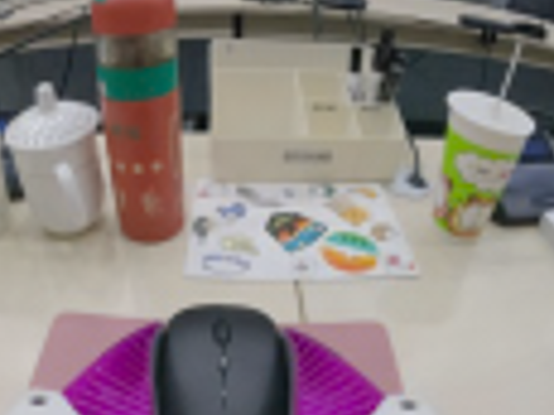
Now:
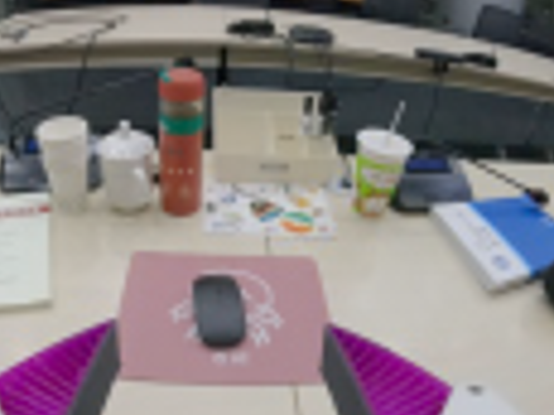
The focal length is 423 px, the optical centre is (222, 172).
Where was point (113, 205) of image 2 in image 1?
[41, 223]
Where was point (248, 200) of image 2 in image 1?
[264, 212]
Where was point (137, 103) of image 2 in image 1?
hidden
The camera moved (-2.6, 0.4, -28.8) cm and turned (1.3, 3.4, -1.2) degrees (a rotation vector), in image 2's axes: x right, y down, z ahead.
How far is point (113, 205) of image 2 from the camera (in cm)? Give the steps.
Same point in image 1: (41, 223)
Lens distortion: too large to triangulate
Estimated depth ≈ 66.2 cm
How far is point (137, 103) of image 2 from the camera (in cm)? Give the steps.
Same point in image 1: hidden, so can't triangulate
Estimated depth ≈ 209.9 cm
